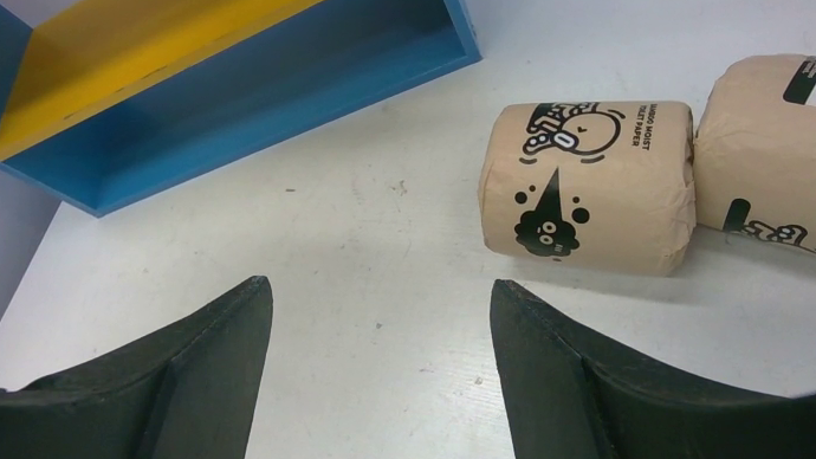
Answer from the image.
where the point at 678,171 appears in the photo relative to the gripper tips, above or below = above
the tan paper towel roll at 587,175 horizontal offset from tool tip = 12 cm right
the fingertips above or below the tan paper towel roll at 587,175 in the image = below
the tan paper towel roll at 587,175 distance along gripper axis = 13 cm
